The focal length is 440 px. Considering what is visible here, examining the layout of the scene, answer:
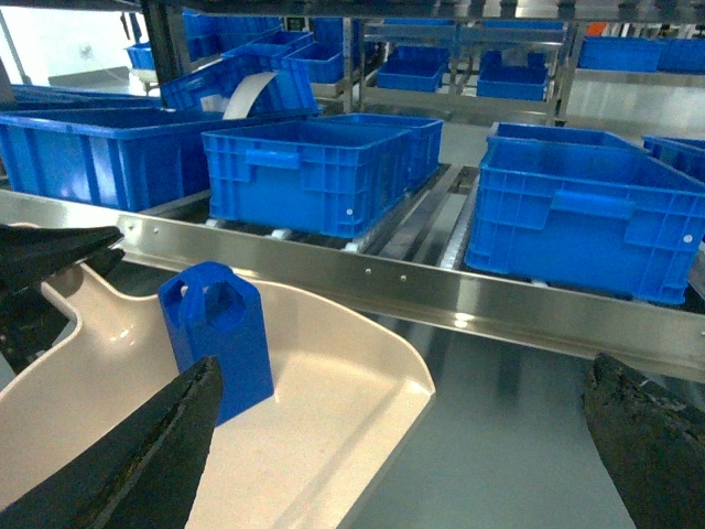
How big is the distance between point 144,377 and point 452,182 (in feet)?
3.552

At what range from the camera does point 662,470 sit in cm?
7.6

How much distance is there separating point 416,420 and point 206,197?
0.809 metres

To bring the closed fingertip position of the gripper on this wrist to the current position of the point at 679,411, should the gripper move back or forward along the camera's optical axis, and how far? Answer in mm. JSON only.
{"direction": "back", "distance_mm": 20}

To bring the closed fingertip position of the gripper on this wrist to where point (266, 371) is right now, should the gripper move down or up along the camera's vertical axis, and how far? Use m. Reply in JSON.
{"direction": "down", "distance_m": 0.040}

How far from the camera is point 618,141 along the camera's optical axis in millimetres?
1168

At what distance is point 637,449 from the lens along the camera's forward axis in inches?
3.20

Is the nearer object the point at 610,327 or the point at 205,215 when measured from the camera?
the point at 610,327

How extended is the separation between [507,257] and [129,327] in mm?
559

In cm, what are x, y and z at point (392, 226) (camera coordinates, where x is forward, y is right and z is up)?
(98.8, 7.3, 10.5)

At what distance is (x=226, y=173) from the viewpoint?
827 millimetres

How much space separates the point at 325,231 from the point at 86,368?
1.893 ft

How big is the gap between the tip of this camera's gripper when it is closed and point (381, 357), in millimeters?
196

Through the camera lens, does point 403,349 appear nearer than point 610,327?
Yes

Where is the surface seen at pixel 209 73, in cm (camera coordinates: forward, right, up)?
(120.4, -41.3, 55.1)

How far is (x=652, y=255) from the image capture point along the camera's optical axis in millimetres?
620

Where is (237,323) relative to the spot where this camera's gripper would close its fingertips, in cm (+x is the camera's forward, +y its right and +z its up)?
(15.3, -8.0, -0.6)

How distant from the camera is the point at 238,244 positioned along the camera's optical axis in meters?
0.755

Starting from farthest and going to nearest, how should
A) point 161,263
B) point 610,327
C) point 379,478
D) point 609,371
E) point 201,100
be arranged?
point 201,100
point 161,263
point 610,327
point 379,478
point 609,371

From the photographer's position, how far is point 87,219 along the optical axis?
2.754 feet

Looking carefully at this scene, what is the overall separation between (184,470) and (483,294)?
0.613 m

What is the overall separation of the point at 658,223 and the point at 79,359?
2.229ft

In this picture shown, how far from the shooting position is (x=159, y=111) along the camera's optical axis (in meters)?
1.222

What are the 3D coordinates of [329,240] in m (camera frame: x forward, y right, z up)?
(0.826, -0.056, 0.061)

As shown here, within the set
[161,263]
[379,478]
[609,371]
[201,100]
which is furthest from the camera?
[201,100]

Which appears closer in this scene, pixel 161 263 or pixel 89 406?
pixel 89 406

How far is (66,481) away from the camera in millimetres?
63
